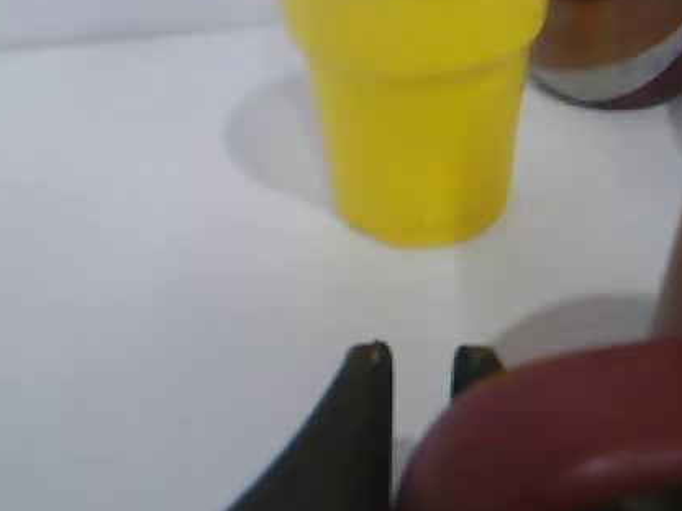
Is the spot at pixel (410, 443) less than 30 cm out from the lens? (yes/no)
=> yes
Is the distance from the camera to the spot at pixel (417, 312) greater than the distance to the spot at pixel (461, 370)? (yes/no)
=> yes
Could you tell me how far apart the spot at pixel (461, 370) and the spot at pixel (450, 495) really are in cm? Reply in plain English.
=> I'd say 3.8 cm.
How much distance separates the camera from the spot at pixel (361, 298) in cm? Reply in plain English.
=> Roughly 18.6 cm.
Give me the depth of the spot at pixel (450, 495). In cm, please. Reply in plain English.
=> About 7.1 cm from the camera.
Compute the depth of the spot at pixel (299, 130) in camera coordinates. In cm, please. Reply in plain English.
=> About 24.3 cm from the camera.
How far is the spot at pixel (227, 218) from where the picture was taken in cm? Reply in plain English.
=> Roughly 21.4 cm from the viewpoint.
